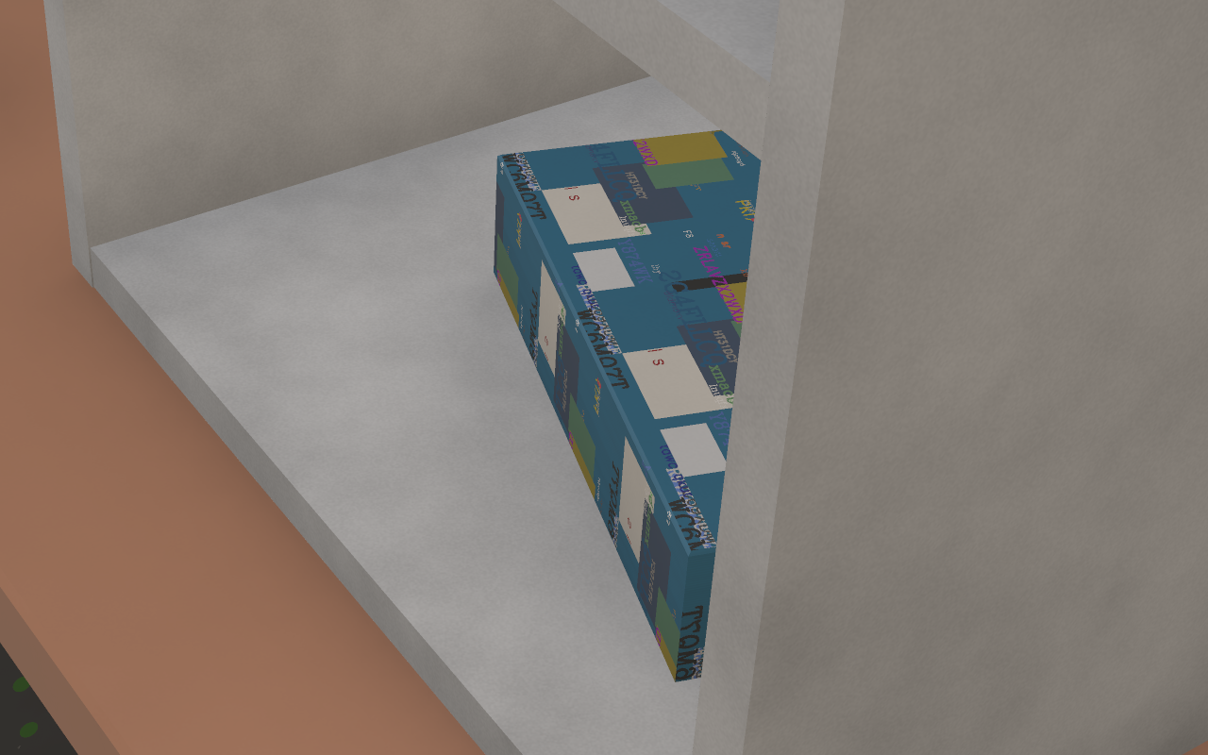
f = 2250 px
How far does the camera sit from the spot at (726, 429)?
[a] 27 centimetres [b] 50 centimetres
[b] 50 centimetres
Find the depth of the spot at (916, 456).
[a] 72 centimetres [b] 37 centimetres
[b] 37 centimetres
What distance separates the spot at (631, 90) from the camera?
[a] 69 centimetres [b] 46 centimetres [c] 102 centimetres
[a] 69 centimetres
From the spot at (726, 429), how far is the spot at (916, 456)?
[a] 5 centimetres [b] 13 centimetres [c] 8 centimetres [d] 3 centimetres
[b] 13 centimetres
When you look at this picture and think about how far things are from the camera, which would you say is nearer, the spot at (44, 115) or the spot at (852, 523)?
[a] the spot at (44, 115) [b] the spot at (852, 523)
[b] the spot at (852, 523)
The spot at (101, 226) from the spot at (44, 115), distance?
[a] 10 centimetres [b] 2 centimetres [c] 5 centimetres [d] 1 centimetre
[a] 10 centimetres
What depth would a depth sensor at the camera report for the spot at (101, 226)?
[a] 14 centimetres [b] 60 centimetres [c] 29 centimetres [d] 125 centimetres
[b] 60 centimetres
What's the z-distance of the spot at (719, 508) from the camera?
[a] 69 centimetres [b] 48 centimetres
[b] 48 centimetres
